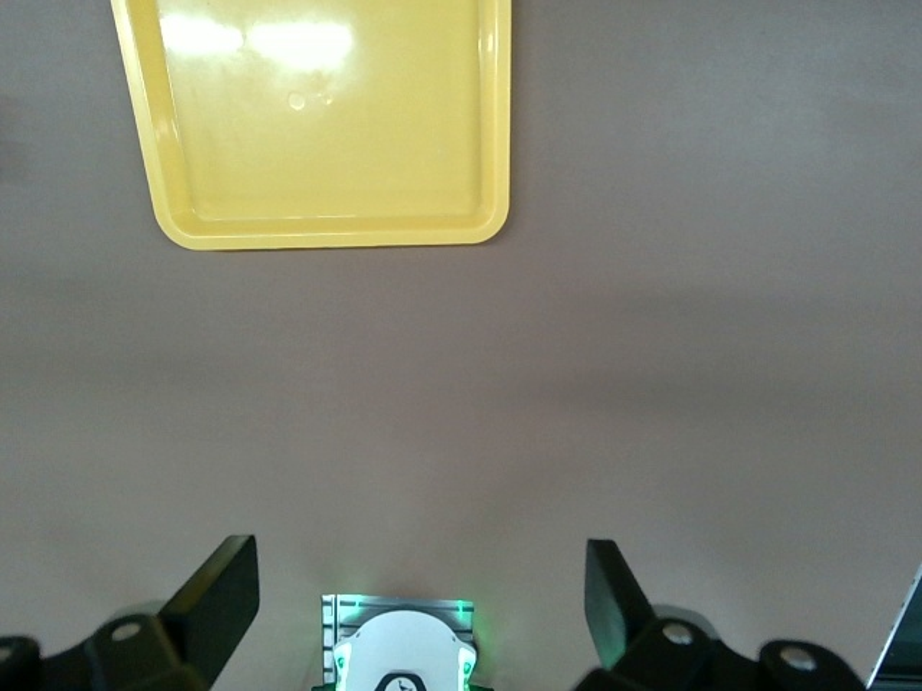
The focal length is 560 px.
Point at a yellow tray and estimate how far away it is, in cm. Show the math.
Pixel: (324, 115)
Edge pixels: (137, 125), (510, 125)
Apparent size = 510 − 137 = 373 px
Real size ≈ 33.3 cm
Depth = focal length × real size ÷ apparent size = 560 × 33.3 ÷ 373 = 50.0 cm
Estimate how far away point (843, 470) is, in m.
0.657
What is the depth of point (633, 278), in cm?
57.4
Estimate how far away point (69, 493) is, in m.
0.651
